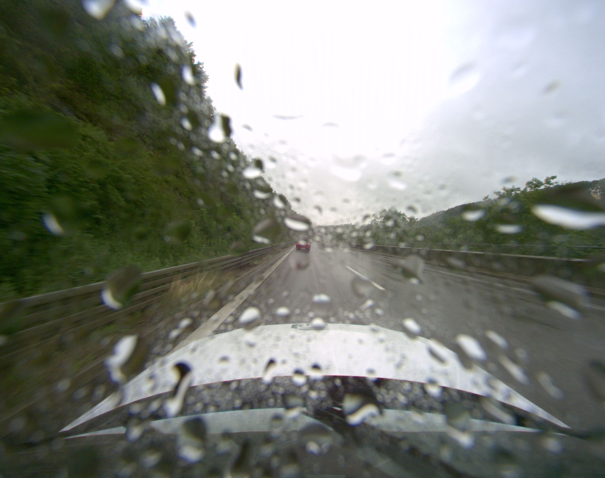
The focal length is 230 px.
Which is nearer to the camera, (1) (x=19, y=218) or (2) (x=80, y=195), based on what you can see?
(1) (x=19, y=218)

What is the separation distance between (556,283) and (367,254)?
52.3ft

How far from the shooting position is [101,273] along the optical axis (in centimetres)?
482

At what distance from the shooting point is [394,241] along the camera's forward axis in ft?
109

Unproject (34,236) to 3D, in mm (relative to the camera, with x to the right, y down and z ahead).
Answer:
(-4805, -27, 3994)

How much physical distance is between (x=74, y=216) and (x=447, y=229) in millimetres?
25978

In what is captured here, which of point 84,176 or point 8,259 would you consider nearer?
point 8,259

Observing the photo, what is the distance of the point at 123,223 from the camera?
6.95m

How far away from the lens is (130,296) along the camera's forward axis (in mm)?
4004

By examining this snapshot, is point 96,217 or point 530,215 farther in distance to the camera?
point 530,215

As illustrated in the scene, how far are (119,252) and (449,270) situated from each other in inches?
497

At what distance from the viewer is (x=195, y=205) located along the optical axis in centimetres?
1477

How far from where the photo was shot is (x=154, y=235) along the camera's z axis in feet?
26.2

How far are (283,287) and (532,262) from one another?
864cm

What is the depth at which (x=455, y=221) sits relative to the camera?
2202cm

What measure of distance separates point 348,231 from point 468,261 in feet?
202

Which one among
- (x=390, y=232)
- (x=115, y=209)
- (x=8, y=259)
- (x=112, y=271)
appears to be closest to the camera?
(x=8, y=259)

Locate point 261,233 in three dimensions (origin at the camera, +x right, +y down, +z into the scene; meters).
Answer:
(-5.06, -0.45, 25.09)

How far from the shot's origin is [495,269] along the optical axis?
940 centimetres

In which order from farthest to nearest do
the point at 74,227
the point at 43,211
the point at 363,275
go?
the point at 363,275, the point at 74,227, the point at 43,211

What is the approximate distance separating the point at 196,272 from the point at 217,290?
2.60ft

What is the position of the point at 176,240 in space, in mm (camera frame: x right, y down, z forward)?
(-5127, 123, 8901)

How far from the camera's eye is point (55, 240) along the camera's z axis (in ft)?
14.3
